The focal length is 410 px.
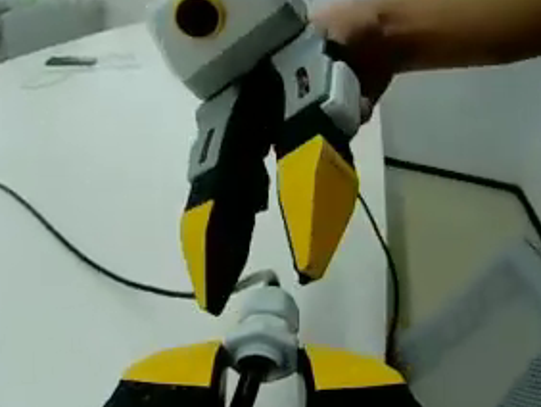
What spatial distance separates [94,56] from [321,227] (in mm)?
1335

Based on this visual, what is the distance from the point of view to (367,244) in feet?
1.696

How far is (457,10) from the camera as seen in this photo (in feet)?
0.804

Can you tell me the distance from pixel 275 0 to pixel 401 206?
2118mm

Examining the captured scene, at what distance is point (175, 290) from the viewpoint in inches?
16.10

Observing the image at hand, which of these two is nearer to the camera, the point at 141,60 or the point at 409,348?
the point at 409,348

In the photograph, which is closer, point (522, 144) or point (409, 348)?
point (409, 348)

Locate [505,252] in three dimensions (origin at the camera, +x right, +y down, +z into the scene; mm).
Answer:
(188, 43, 286)

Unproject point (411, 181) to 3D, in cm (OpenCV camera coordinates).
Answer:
(88.0, -12.6, 242.7)

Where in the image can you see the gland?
[263, 329]

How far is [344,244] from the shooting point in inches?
20.11

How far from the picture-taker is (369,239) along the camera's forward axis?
530 millimetres

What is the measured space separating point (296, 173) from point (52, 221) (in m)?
0.436

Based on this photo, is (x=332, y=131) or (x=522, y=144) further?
(x=522, y=144)

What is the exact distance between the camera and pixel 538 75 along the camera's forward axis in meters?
1.950

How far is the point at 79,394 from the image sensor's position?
286 millimetres

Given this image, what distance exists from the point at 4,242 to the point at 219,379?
1.482ft

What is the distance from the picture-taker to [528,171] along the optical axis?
7.251ft
